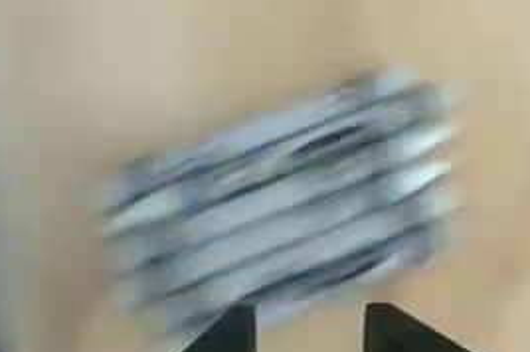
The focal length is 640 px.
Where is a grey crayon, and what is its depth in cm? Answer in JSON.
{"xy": [368, 88], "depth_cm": 16.6}
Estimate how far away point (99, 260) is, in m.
0.168
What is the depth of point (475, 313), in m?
0.180
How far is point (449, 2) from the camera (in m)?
0.172
